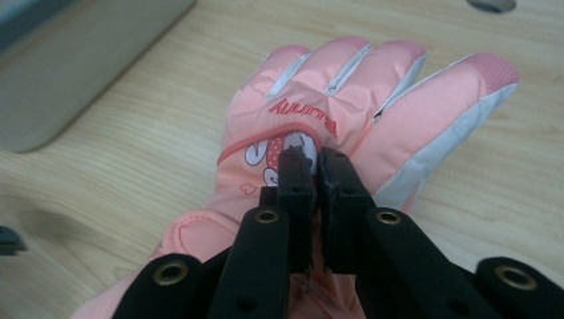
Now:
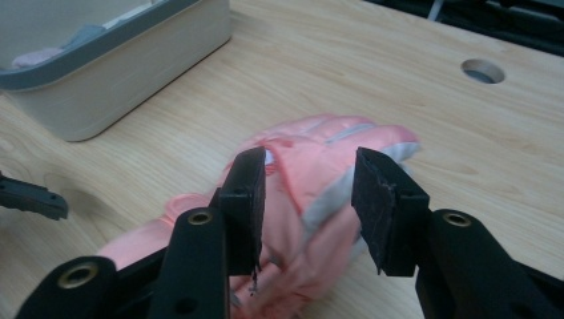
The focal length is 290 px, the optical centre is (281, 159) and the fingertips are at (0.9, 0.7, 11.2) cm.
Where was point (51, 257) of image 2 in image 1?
[18, 299]
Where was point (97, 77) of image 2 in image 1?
[34, 66]
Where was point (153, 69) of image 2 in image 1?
[108, 49]
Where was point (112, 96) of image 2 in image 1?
[61, 88]
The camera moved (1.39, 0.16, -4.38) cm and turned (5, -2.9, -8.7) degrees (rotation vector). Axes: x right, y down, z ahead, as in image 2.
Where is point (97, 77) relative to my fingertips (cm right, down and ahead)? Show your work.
In image 1: (34, 66)
Lens distortion: small
With the camera's turn undone = (34, 66) rotated by (-5, 2.9, 8.7) degrees = (78, 64)
Parallax in x = 78 - 97 = -19 px
Pixels from centre = 78 - 281 = -203 px
Depth = (focal length · move right - pixels from centre · move ahead) / parallax = (290 · 1.39 - (-203) · (-4.38)) / (-19) = (403.1 - 889.14) / (-19) = -486.04 / (-19) = 25.6 cm
Right of the camera ≈ -16.4 cm
Down from the camera ≈ -7.3 cm
From the fingertips = (right, down, depth) - fingertips = (-16.4, -7.3, 25.6) - (0.9, 0.7, 11.2) = (-17.3, -8.0, 14.4) cm
Is that point where the fingertips would close? no
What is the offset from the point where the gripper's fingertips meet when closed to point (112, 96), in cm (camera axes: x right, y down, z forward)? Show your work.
In image 1: (61, 88)
Lens distortion: small
With the camera's turn undone = (61, 88) rotated by (-5, 2.9, 8.7) degrees = (98, 87)
Parallax in x = 98 - 112 = -14 px
Pixels from centre = 98 - 281 = -183 px
Depth = (focal length · move right - pixels from centre · move ahead) / parallax = (290 · 1.39 - (-183) · (-4.38)) / (-14) = (403.1 - 801.54) / (-14) = -398.44 / (-14) = 28.5 cm
Right of the camera ≈ -16.8 cm
Down from the camera ≈ -6.2 cm
From the fingertips = (right, down, depth) - fingertips = (-16.8, -6.2, 28.5) - (0.9, 0.7, 11.2) = (-17.7, -6.9, 17.3) cm
Is that point where the fingertips would close? no
